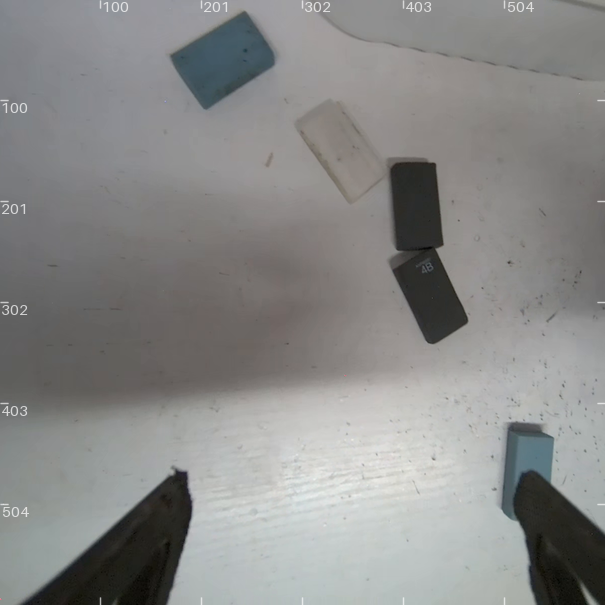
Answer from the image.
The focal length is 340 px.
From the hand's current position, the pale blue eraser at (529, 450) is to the right.
